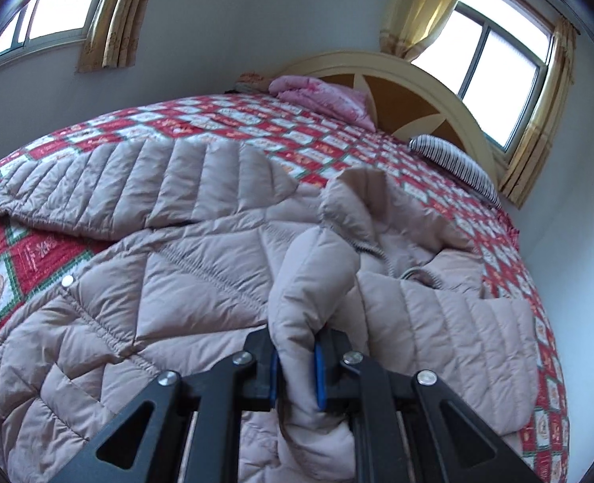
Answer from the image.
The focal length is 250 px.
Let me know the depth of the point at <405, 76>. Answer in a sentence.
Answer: The range from the camera to the point at <405, 76> is 1147 millimeters.
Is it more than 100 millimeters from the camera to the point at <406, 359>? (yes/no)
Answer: yes
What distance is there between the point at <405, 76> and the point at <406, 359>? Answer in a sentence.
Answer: The distance separating the point at <405, 76> and the point at <406, 359> is roughly 1626 millimeters.
